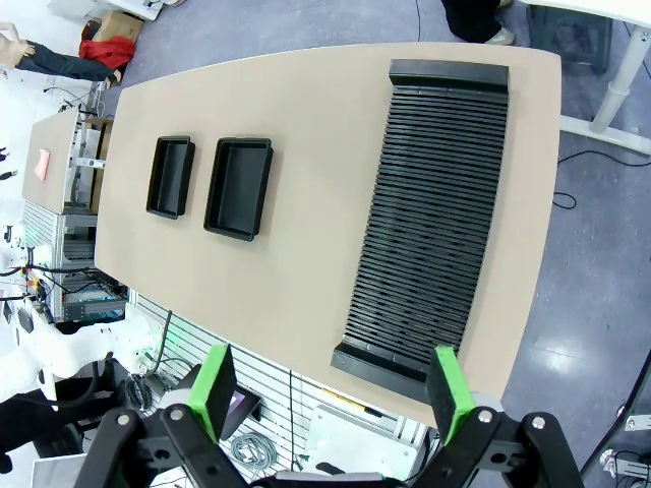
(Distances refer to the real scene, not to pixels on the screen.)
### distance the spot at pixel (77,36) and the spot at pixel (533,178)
164.8 inches

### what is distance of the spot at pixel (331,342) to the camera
23.8 inches

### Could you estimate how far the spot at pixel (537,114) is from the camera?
16.9 inches

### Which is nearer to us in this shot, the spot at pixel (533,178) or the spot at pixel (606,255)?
The spot at pixel (533,178)

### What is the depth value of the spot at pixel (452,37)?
51.0 inches

